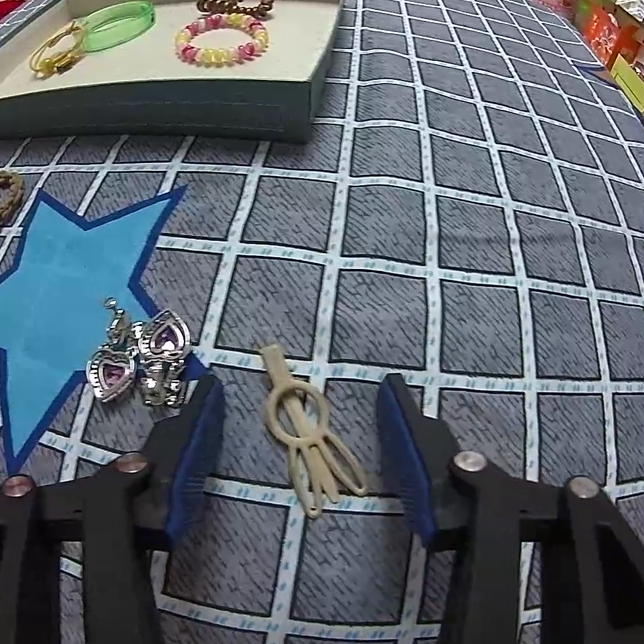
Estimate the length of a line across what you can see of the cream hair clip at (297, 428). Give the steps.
Real size ≈ 1.9 cm
Edge pixels: (274, 439), (329, 414)
Apparent size = sqrt((329 - 274)^2 + (439 - 414)^2) = 60 px
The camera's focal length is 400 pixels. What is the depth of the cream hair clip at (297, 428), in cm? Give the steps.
Distance from the camera = focal length * real size / apparent size = 400 * 1.9 / 60 = 12.7 cm
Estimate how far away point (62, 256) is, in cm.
15.5
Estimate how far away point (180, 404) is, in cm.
12.5
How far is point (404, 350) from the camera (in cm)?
13.4
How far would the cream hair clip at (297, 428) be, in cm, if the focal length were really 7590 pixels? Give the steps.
Distance from the camera = focal length * real size / apparent size = 7590 * 1.9 / 60 = 240.3 cm
